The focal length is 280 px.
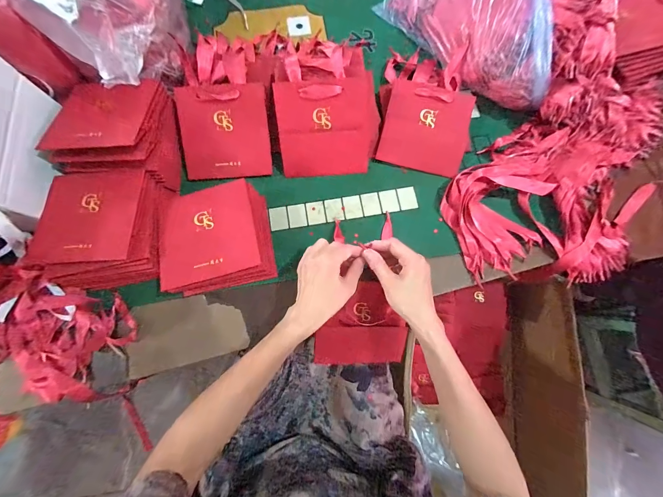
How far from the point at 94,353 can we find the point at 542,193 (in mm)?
712

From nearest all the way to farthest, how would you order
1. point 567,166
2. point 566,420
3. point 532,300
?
point 567,166 < point 566,420 < point 532,300

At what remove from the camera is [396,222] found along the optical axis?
18.13 inches

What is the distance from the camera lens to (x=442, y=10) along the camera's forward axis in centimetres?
47.9

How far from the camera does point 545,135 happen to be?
0.461 meters

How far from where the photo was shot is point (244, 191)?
42.8cm

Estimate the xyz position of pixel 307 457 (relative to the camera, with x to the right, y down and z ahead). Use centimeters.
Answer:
(-3.9, 34.2, 45.8)

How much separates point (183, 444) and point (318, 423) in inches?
10.42

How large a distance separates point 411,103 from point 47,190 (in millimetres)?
576

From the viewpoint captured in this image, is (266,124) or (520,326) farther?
(520,326)

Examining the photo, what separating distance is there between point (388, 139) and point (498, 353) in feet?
2.471

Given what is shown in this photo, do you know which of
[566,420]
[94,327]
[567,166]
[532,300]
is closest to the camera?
[94,327]

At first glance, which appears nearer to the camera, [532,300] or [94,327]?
[94,327]

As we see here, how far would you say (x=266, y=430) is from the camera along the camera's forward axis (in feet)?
1.539

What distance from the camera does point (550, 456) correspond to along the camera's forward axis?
2.277 feet

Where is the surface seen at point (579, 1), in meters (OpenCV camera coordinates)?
(0.364, -0.362, 0.408)

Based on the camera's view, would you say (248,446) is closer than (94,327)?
No

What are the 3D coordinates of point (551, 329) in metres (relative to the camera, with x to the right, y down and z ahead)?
(0.582, 0.214, 0.738)

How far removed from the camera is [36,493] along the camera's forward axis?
2.588 ft

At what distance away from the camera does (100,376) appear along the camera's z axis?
410 millimetres

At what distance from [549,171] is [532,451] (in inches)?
29.23

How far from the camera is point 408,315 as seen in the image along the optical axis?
0.355m

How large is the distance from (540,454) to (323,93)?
98.7 cm
